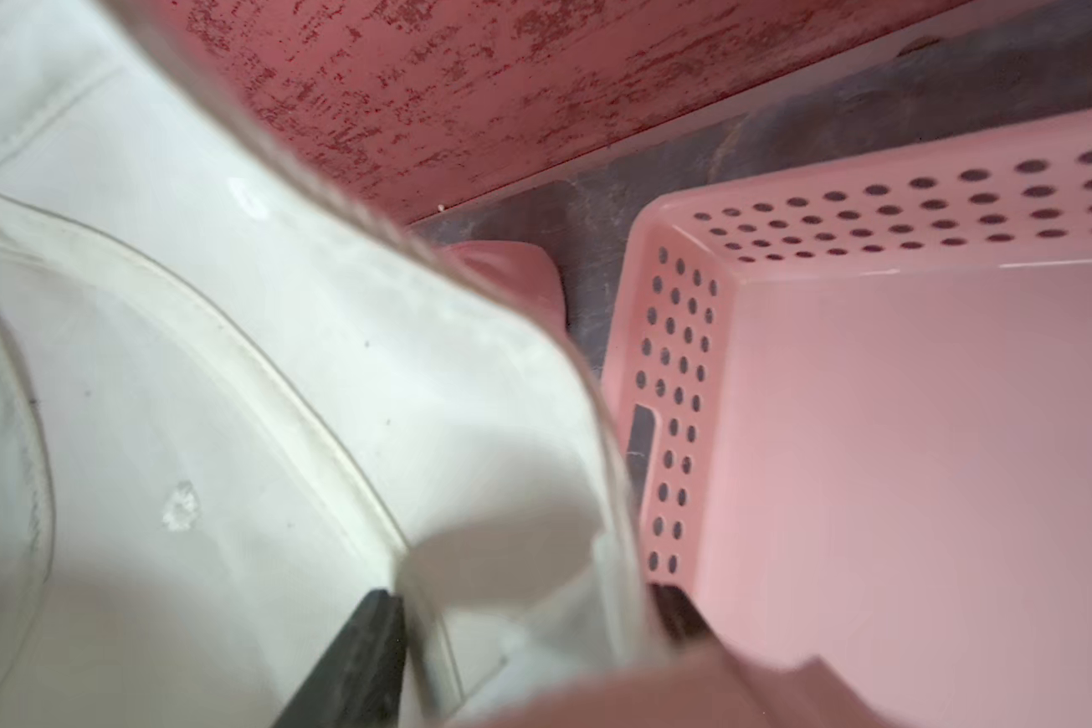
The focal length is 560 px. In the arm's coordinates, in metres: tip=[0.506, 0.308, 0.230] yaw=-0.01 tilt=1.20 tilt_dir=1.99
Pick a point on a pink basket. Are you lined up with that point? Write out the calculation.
Pink basket: pixel (973, 358)
Spot straight below the gripper: (913, 652)
Gap right in the image ≈ 0.054 m
Gap up in the image ≈ 0.097 m
Image right, in the arm's axes = (cos(yaw), sin(yaw)) = (cos(-0.01), sin(-0.01)) = (1.000, -0.010)
Image up, in the arm's axes = (-sin(yaw), cos(yaw)) = (0.010, 1.000)
Move = gap right × image right + gap up × image up = 0.054 × (1.000, -0.010) + 0.097 × (0.010, 1.000) = (0.055, 0.096) m
Goal = tip + move = (0.506, 0.308) + (0.055, 0.096) = (0.561, 0.404) m
Length of the move = √(0.055² + 0.096²) = 0.111 m
Lined up (within 0.02 m)? 0.111 ≥ 0.02, so no
